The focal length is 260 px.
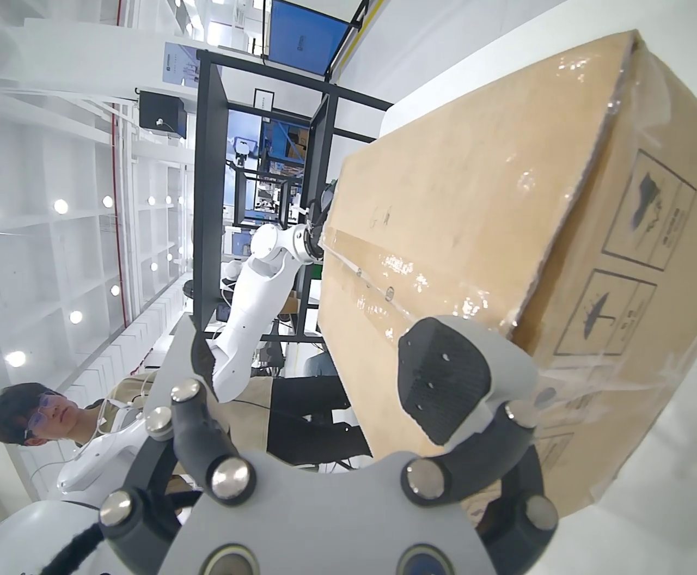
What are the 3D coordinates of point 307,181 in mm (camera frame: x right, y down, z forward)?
(-138, -419, 1059)

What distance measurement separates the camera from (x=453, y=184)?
0.13 metres

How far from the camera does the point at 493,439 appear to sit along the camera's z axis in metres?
0.06

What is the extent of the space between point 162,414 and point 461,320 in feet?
0.32

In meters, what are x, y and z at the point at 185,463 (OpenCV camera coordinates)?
(-0.037, 0.043, 0.062)

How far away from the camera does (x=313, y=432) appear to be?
3.221 ft

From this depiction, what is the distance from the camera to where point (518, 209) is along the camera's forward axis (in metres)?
0.09

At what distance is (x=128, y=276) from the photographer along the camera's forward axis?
430.0 cm

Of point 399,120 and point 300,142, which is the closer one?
point 399,120

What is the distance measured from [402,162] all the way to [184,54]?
4005 mm

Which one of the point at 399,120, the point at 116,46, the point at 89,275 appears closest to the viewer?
the point at 399,120

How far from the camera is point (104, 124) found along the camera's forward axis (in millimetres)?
3638

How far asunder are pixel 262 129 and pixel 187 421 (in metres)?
4.13

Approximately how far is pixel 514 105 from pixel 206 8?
5.67 m

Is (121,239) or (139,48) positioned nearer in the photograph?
(139,48)

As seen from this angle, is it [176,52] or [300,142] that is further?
[300,142]

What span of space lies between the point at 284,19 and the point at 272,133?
125.4 cm

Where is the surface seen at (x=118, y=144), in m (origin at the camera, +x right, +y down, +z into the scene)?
(-3.410, -2.174, 3.789)

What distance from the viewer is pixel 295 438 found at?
94.5 cm

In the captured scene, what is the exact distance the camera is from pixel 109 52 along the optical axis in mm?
2566

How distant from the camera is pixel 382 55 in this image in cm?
218.4

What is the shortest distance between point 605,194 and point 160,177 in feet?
19.95

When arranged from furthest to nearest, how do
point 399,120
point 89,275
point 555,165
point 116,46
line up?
point 89,275 > point 116,46 > point 399,120 > point 555,165
